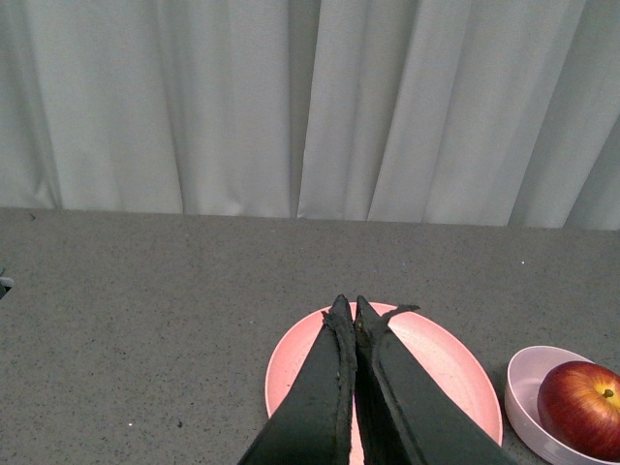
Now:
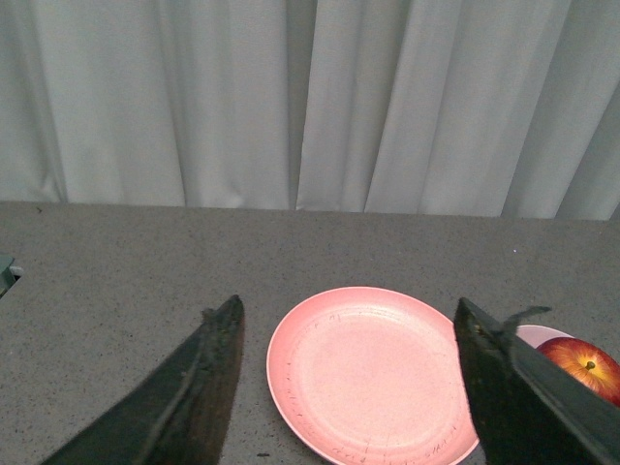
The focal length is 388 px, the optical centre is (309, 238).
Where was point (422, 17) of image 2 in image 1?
[430, 21]
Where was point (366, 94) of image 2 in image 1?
[371, 100]
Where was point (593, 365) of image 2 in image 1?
[611, 393]
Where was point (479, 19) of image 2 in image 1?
[488, 24]
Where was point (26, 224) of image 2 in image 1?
[19, 231]
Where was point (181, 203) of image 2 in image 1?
[179, 211]
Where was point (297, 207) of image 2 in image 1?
[299, 216]
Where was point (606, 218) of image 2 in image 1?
[616, 228]
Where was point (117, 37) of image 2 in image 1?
[113, 40]
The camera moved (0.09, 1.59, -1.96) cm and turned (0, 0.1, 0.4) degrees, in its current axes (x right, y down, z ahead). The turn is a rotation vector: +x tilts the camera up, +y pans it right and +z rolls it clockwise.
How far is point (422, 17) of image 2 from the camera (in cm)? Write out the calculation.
In image 1: (430, 21)
Lens distortion: small
Corrected for the turn = (430, 21) rotated by (0, -0.1, -0.4) degrees = (428, 20)
Disparity in x = 428 - 422 = 6 px, too small to triangulate
Estimated depth ≈ 53.1 cm
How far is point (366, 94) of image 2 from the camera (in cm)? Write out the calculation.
In image 1: (371, 100)
Lens distortion: small
Corrected for the turn = (371, 100) rotated by (0, -0.1, -0.4) degrees = (369, 100)
Disparity in y = 100 - 94 = 6 px, too small to triangulate
Estimated depth ≈ 60.4 cm
